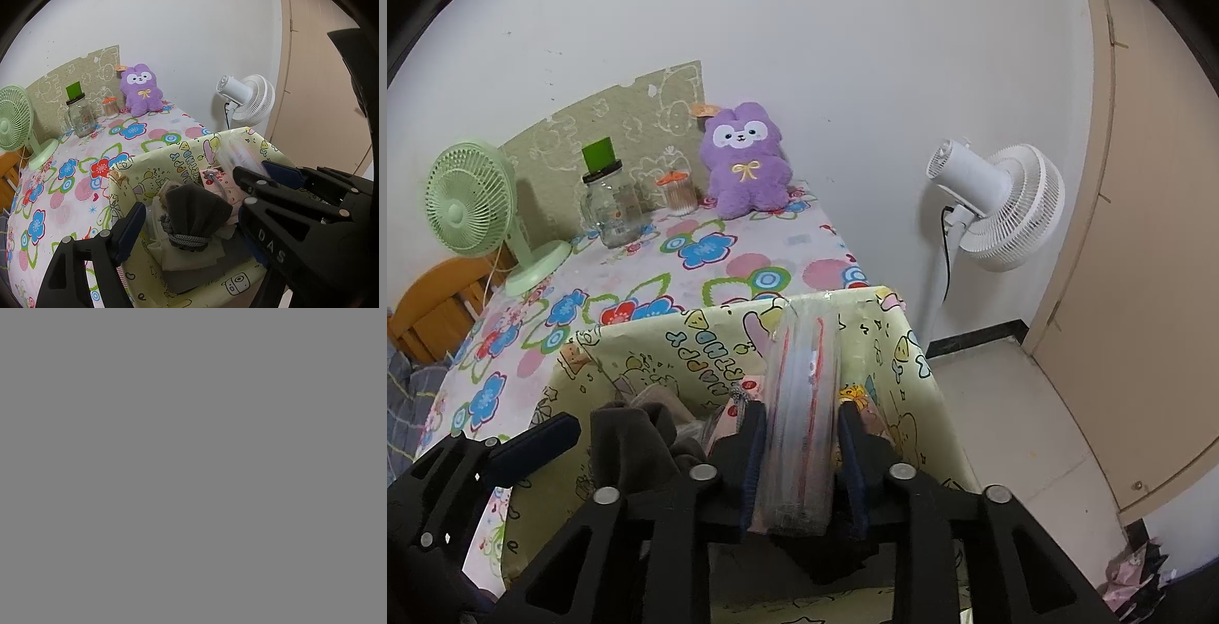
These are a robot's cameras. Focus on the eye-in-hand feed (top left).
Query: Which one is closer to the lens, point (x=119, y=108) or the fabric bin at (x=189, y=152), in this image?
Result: The fabric bin at (x=189, y=152).
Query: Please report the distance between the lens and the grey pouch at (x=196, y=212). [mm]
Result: 108 millimeters.
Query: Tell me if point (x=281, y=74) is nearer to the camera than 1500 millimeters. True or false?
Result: True.
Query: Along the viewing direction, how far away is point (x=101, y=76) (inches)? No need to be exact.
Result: 16 inches.
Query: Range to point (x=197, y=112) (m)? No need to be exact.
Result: 0.75 meters.
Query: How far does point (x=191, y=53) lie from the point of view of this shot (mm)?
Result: 523 millimeters.
